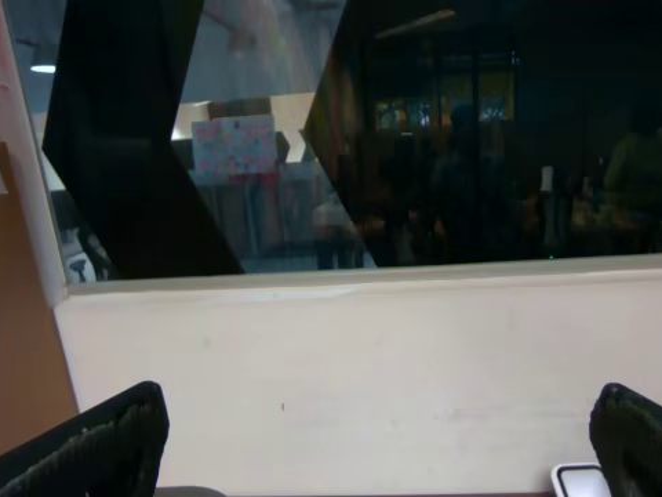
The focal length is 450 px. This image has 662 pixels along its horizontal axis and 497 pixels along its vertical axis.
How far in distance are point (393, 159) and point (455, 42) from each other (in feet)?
0.591

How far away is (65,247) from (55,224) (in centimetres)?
4.3

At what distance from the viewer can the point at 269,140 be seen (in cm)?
67.5

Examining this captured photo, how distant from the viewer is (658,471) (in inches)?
2.78

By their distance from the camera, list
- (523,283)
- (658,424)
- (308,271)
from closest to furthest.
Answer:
(658,424) → (523,283) → (308,271)

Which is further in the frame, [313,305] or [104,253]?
[104,253]

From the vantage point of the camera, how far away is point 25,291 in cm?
68.7

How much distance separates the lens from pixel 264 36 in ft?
2.102

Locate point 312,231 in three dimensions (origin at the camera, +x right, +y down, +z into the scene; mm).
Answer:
(-27, -26, 697)

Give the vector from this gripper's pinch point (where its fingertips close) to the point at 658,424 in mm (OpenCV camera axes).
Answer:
(46, -4, -26)

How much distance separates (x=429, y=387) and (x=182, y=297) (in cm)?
40.0

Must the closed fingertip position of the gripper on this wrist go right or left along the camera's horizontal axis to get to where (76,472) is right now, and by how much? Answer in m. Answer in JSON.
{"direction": "left", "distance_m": 0.049}

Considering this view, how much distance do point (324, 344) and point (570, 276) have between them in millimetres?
372

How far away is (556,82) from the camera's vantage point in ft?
1.936

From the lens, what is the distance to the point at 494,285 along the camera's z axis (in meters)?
0.623

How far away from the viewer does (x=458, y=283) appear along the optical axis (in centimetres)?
63.3

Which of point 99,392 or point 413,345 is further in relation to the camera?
point 99,392

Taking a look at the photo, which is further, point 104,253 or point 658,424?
point 104,253

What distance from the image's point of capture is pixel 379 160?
65.6 cm

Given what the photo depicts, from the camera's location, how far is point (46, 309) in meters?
0.720

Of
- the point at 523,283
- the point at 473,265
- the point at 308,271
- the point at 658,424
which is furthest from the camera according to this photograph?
the point at 308,271

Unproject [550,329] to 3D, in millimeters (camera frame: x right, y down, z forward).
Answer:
(322, 118, 625)

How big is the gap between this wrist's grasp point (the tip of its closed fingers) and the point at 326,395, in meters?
0.640

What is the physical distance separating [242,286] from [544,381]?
48.1cm

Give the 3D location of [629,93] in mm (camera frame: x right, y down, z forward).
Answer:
(412, -215, 577)

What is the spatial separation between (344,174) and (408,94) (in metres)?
0.147

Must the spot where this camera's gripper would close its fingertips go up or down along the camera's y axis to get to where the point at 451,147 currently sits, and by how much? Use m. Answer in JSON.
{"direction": "up", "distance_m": 0.180}
